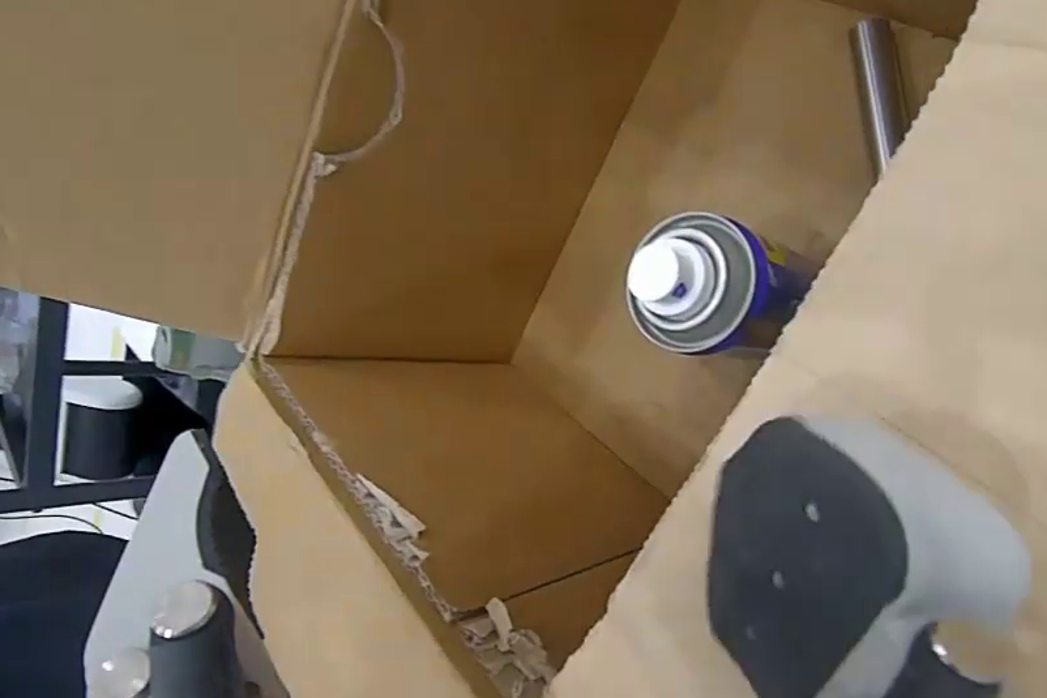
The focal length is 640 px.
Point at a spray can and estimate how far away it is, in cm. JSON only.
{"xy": [703, 283], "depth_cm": 18.2}
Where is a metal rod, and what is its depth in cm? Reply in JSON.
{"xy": [881, 97], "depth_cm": 23.4}
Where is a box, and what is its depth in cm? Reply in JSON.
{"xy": [383, 68], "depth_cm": 23.2}
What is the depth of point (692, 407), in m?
0.30
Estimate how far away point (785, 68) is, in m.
0.27
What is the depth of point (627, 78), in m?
0.31
